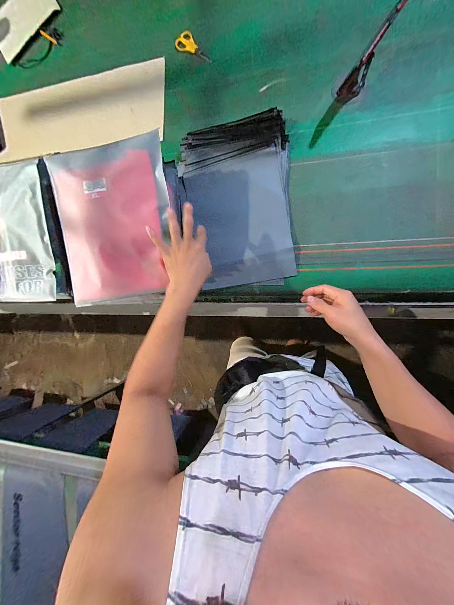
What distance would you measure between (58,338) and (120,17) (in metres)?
1.993

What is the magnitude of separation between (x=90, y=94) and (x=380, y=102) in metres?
0.827

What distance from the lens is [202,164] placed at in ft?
1.877

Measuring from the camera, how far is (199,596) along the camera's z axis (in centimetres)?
14.3

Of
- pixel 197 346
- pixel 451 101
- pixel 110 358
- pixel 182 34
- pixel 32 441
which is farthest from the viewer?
pixel 110 358

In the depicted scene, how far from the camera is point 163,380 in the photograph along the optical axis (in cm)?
38.7

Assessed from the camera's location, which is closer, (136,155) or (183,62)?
(136,155)

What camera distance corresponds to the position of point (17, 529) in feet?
2.368

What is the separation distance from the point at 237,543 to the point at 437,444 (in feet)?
1.102

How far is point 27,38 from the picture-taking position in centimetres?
69.9

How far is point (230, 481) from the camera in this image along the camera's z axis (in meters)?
0.213

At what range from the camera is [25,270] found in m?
0.521

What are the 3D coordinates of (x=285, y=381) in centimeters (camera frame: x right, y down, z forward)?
(12.3, 16.7, 44.2)

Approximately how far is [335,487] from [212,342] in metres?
1.266

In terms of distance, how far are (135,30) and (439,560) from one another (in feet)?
3.919

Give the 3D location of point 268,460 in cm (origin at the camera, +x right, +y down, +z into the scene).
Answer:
(4.6, 17.7, 23.4)

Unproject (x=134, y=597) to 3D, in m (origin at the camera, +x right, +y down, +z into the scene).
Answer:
(-0.066, 0.210, 0.149)

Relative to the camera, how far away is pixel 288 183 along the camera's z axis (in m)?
0.546

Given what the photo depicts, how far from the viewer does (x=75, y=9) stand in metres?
0.657

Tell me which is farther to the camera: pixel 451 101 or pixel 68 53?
pixel 68 53

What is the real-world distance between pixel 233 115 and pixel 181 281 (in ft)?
1.644

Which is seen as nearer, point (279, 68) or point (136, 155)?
point (136, 155)

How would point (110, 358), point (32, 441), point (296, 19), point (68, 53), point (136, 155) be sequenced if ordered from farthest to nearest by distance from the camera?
point (110, 358), point (32, 441), point (68, 53), point (296, 19), point (136, 155)
